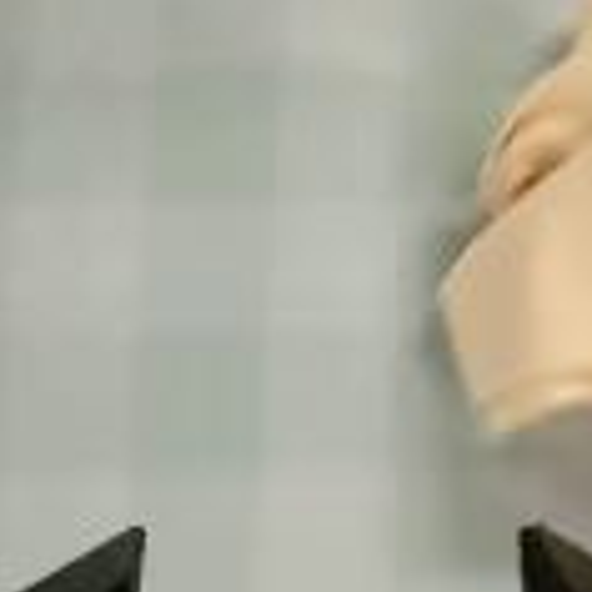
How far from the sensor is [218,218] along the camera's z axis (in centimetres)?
35.8

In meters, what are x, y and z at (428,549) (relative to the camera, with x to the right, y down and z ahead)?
(0.040, 0.076, 0.340)

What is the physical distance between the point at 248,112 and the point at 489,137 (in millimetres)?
76

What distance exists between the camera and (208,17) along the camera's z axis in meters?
0.37

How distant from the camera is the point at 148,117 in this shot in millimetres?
363

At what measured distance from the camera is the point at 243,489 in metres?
0.34

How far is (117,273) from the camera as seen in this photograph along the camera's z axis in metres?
0.35

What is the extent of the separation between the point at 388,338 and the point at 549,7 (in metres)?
0.12

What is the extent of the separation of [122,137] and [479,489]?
15.4cm

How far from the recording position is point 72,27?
36.8 cm

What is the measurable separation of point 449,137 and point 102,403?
5.33 inches

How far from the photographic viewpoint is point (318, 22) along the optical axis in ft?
1.21

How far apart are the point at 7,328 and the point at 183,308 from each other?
53 millimetres

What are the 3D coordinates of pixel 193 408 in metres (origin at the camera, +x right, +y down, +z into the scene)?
(-0.031, 0.034, 0.346)

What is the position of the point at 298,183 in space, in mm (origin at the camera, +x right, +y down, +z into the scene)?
(1, -35, 360)

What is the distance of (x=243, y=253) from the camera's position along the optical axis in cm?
35.6

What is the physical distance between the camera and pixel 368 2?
14.56 inches

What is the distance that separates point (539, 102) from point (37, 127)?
156mm
